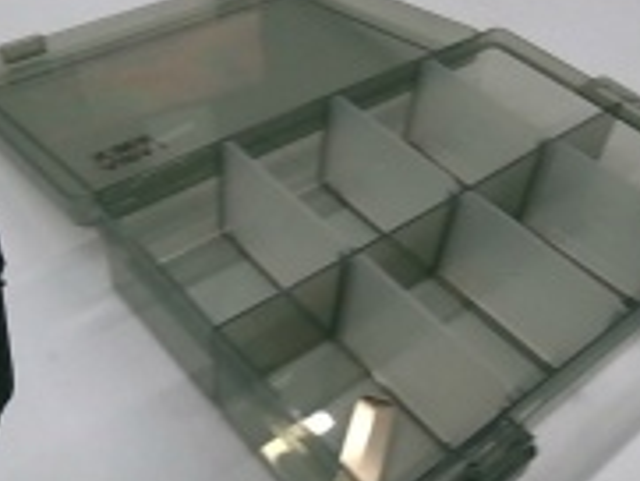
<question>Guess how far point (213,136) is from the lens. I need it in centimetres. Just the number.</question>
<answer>31.9</answer>
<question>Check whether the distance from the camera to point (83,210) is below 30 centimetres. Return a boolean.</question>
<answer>True</answer>
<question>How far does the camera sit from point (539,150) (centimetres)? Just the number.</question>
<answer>27.3</answer>
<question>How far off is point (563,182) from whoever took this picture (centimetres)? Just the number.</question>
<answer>27.7</answer>
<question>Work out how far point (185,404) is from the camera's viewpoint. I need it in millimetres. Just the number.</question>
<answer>230</answer>
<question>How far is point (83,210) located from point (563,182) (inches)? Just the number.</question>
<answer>6.6</answer>
